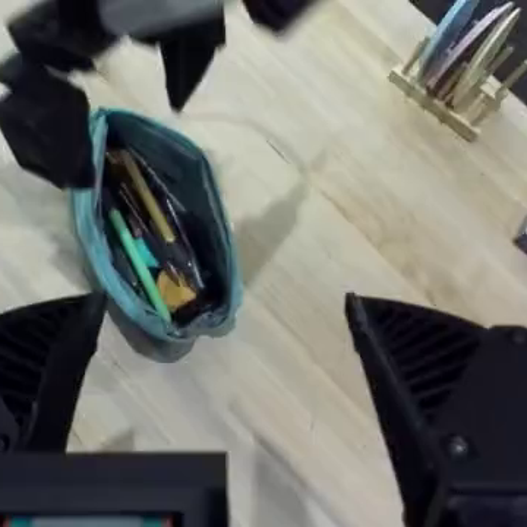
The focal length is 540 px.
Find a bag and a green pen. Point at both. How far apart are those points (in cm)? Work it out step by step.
Bag: at (163, 147), depth: about 46.0 cm
Green pen: at (117, 220), depth: about 47.5 cm
Difference across the image: about 7.5 cm
Depth difference = 47.5 - 46.0 = 1.5 cm
Straight-line distance = sqrt(difference across the image^2 + depth difference^2) = sqrt(7.5^2 + 1.5^2) = 7.6 cm
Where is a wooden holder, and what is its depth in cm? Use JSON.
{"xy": [463, 110], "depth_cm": 63.5}
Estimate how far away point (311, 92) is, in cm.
61.9
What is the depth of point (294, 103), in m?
0.61
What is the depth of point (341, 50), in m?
0.65
